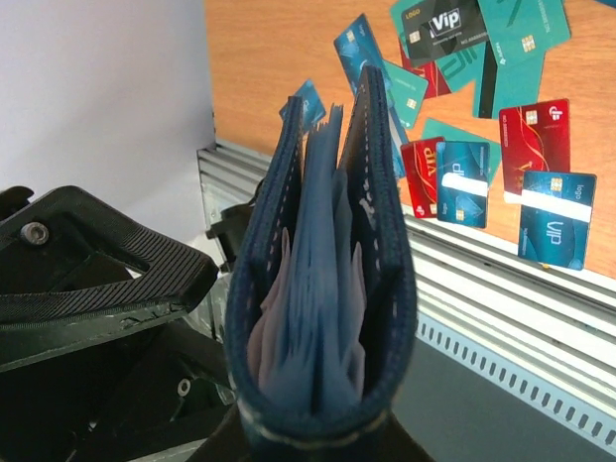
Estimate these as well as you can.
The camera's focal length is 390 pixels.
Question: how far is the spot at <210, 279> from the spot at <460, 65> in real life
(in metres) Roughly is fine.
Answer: 0.35 m

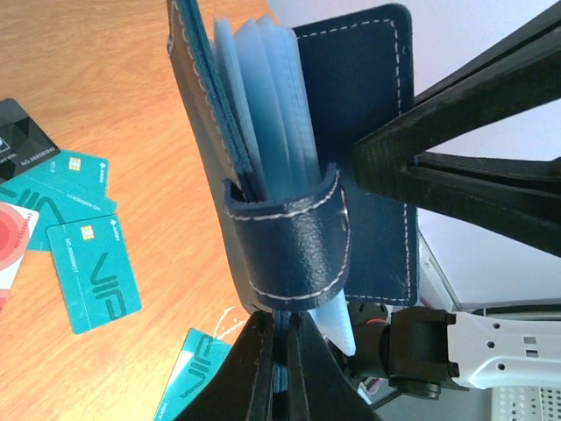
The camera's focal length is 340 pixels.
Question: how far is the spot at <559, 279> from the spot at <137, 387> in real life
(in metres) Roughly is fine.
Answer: 0.66 m

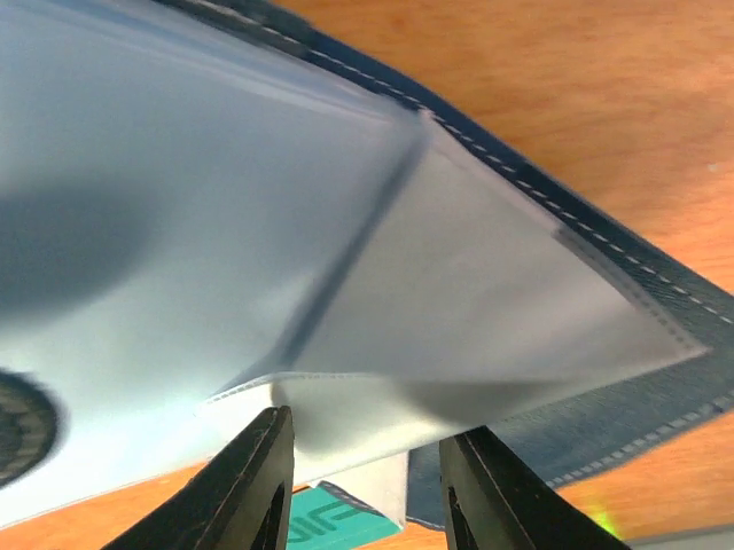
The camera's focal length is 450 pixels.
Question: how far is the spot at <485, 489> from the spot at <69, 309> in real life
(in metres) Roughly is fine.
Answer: 0.09 m

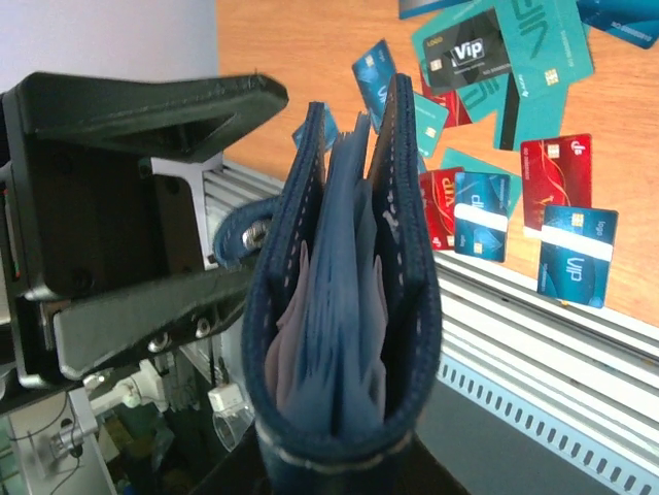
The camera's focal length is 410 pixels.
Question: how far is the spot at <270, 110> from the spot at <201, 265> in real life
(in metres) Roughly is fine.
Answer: 0.08 m

